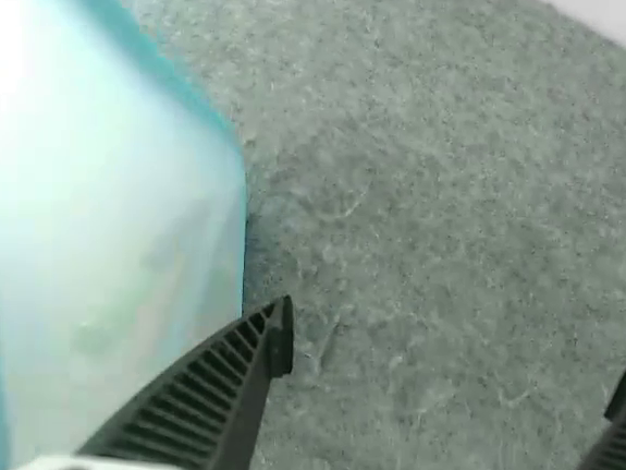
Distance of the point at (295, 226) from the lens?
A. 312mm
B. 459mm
A. 312mm
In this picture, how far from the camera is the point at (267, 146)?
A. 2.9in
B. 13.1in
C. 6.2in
B. 13.1in
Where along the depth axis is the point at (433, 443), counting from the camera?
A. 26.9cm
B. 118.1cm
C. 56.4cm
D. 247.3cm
A. 26.9cm
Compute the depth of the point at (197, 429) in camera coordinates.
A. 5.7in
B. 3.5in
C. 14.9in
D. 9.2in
B. 3.5in
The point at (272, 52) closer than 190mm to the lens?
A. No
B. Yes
A. No
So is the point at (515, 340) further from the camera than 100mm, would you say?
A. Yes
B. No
A. Yes
